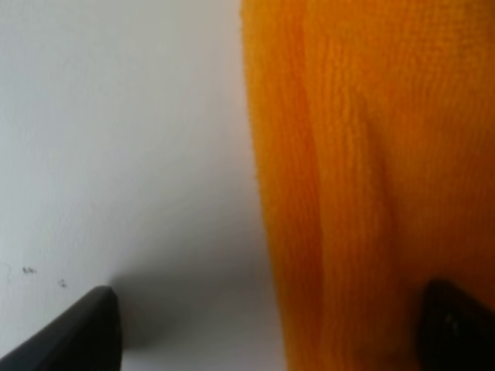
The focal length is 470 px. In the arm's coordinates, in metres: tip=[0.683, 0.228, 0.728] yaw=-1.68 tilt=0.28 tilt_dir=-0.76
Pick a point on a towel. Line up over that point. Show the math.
Towel: at (372, 92)
Spot straight below the gripper: (265, 302)
Error right in the picture ≈ 0.022 m
Error up in the picture ≈ 0.054 m
Picture right, in the arm's axes = (cos(yaw), sin(yaw)) = (cos(-1.68), sin(-1.68)) = (-0.109, -0.994)
Picture up, in the arm's axes = (-sin(yaw), cos(yaw)) = (0.994, -0.109)
Move = error right × picture right + error up × picture up = 0.022 × (-0.109, -0.994) + 0.054 × (0.994, -0.109) = (0.051, -0.028) m
Target = tip + move = (0.683, 0.228) + (0.051, -0.028) = (0.734, 0.200) m
Distance to move = √(0.051² + (-0.028)²) = 0.058 m
Lined up to begin with (within 0.02 m)? 0.058 ≥ 0.02, so no
